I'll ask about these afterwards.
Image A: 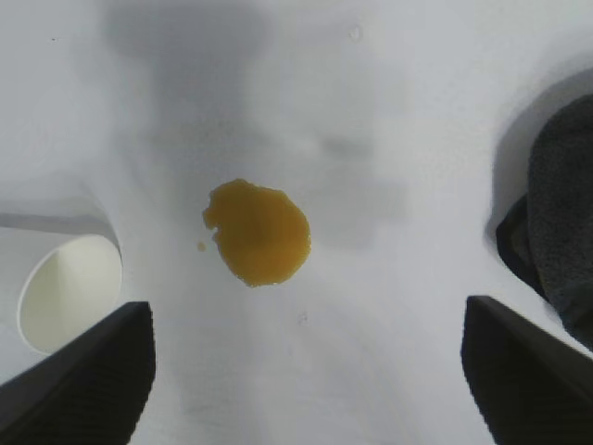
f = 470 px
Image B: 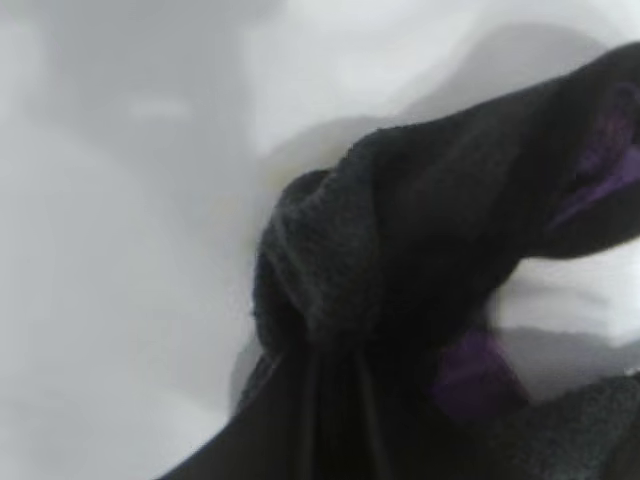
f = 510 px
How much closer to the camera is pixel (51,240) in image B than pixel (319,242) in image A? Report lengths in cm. 12.1
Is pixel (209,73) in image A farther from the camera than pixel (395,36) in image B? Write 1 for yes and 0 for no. 1
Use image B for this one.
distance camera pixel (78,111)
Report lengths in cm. 12.7
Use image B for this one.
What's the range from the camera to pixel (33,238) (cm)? 13.3
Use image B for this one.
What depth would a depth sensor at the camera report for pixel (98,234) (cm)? 13.0
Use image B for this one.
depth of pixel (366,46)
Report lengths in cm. 11.7
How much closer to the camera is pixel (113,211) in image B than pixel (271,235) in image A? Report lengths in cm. 12.9
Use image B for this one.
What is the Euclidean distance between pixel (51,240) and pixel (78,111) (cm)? 3.3
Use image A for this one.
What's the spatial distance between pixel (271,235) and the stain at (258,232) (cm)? 0.7
